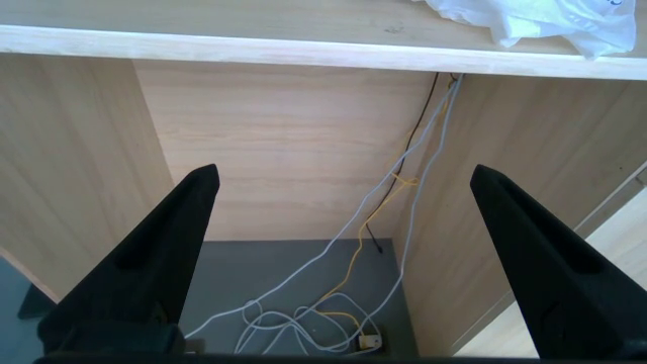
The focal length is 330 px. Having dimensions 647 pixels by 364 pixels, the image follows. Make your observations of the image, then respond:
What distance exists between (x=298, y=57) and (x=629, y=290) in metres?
0.241

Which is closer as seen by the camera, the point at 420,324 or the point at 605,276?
the point at 605,276

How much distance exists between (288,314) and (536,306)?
101.4 cm

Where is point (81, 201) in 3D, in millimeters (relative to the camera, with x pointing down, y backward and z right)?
(13, -555, -389)

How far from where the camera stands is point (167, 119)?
31.55 inches

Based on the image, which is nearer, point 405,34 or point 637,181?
point 405,34

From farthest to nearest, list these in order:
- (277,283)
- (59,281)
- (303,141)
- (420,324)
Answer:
1. (277,283)
2. (420,324)
3. (303,141)
4. (59,281)

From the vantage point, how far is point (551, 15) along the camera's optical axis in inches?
9.26

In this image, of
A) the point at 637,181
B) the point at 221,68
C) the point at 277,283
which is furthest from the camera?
the point at 277,283

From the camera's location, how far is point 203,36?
0.247 meters

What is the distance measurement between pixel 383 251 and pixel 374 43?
99.0 centimetres

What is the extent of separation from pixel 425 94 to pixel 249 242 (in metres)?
0.746

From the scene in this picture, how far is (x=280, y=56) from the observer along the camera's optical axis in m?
0.261

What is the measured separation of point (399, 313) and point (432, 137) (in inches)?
22.23

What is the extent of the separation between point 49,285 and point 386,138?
0.746 metres

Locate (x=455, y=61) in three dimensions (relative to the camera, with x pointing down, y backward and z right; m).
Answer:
(-0.107, -0.267, 0.111)

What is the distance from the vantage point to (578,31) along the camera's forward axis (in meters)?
0.243

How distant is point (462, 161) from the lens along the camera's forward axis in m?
0.744

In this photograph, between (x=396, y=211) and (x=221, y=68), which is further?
(x=396, y=211)

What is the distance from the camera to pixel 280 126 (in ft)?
2.763

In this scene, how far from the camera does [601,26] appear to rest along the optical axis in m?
0.240

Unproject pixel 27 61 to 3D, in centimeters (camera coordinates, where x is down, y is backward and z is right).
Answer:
(-17.6, -44.3, -38.2)

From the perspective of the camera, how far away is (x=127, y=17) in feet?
0.830
